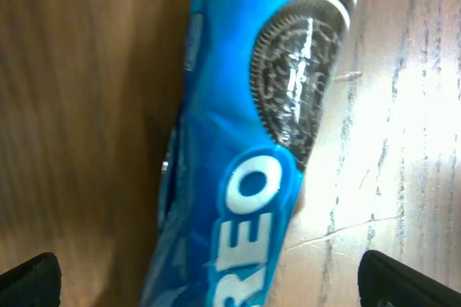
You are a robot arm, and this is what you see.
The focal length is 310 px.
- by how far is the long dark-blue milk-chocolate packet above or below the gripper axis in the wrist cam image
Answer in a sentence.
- In the wrist camera image, the vertical offset of the long dark-blue milk-chocolate packet from the gripper's pointing line is 68 millimetres up.
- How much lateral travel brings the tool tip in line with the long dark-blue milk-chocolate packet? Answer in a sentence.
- The sideways correction needed to align the end effector with the long dark-blue milk-chocolate packet is 14 millimetres right.
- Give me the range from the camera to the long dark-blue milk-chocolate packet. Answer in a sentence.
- The long dark-blue milk-chocolate packet has a depth from the camera of 68 millimetres.
